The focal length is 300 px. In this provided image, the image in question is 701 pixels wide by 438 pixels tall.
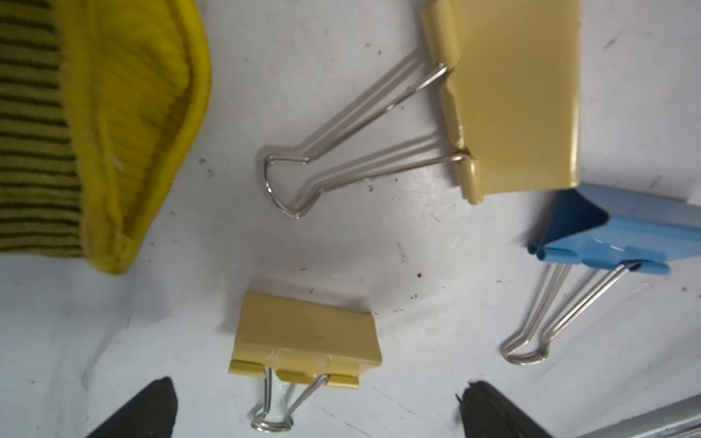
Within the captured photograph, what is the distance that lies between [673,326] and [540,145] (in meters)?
0.133

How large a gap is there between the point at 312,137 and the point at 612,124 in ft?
0.298

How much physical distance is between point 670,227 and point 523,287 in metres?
0.044

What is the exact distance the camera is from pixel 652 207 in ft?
0.340

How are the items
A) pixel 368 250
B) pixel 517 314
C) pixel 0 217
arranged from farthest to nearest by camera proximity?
pixel 517 314 → pixel 368 250 → pixel 0 217

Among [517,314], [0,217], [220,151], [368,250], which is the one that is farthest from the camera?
[517,314]

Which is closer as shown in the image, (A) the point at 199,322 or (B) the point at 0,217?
(B) the point at 0,217

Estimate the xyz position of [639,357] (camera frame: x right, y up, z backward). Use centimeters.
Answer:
(13.8, -6.3, -15.6)

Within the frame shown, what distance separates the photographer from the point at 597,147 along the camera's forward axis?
102mm

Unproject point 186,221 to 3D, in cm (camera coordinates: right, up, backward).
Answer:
(-5.3, -0.1, -9.2)

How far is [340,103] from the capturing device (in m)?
0.084

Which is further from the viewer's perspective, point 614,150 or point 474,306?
point 474,306

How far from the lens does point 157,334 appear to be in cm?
11.1

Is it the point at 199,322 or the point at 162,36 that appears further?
the point at 199,322

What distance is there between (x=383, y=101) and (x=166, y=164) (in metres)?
0.058

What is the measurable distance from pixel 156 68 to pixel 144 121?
0.037 feet

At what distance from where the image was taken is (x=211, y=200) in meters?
0.090

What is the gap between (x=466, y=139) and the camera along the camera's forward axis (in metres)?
0.085

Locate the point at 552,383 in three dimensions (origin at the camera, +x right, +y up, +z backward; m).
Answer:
(0.099, -0.077, -0.157)

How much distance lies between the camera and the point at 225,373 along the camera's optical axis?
12.5cm

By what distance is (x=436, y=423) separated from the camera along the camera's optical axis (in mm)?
162

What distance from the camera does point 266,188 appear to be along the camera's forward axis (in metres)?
0.091

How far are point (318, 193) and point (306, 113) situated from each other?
0.074ft
